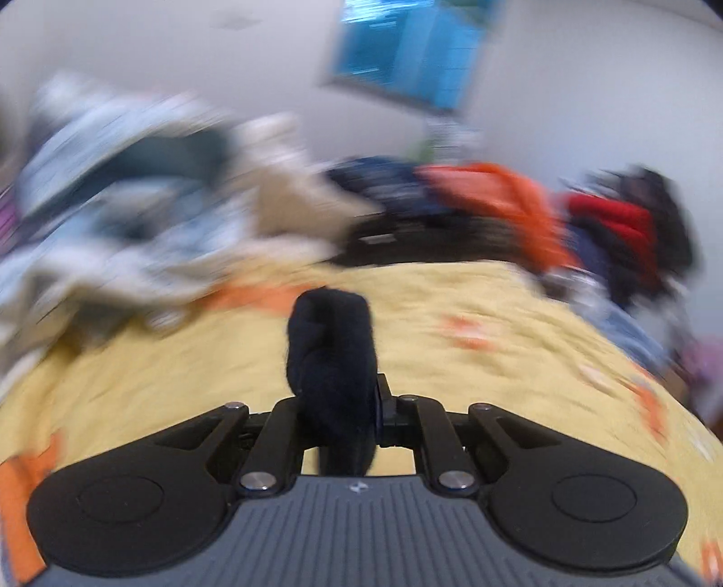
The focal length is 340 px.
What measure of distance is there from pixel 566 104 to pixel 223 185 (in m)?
2.653

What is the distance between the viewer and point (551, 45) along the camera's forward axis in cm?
178.6

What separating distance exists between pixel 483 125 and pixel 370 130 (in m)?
1.074

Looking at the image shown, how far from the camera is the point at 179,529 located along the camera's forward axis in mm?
41

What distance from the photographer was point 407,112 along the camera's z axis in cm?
198.6

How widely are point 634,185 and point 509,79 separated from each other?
149.7cm

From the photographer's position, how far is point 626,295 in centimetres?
131.1

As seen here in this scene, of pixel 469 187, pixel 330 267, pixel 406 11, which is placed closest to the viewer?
pixel 330 267

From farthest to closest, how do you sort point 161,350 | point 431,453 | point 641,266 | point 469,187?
point 641,266 > point 469,187 > point 161,350 > point 431,453

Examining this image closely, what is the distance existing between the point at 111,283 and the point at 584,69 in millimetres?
2955

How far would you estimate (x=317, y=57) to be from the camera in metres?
1.541

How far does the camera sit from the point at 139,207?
31.4 centimetres

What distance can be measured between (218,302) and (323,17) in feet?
6.135

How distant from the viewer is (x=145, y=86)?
3.882 ft

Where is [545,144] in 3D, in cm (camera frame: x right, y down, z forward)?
(145.6, -120.1, 211.3)

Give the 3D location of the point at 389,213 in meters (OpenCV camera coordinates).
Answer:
(0.072, -0.193, 0.741)

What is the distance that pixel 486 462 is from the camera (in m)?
0.071

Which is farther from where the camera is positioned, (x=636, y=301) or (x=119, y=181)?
(x=636, y=301)

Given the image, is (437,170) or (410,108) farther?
(410,108)

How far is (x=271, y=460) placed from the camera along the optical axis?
2.59 inches

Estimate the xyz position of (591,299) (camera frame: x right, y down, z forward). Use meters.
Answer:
(0.603, 0.000, 0.717)

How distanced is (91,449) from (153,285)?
0.171 m

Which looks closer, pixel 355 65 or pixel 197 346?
pixel 197 346
